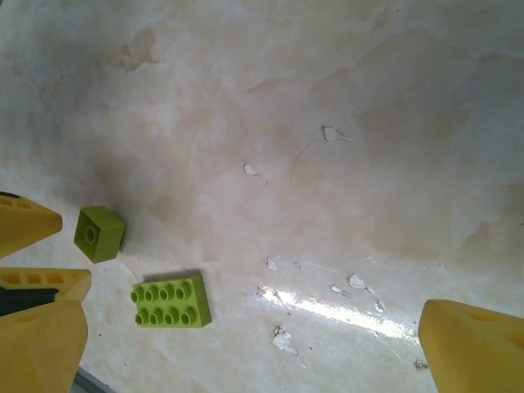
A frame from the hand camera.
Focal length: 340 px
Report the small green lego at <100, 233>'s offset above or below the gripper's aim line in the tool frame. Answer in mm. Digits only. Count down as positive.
63
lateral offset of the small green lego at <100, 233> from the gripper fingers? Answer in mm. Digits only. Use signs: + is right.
-109
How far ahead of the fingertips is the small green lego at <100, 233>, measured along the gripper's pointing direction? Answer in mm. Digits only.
139
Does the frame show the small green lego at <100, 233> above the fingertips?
yes
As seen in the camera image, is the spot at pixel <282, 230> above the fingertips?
yes
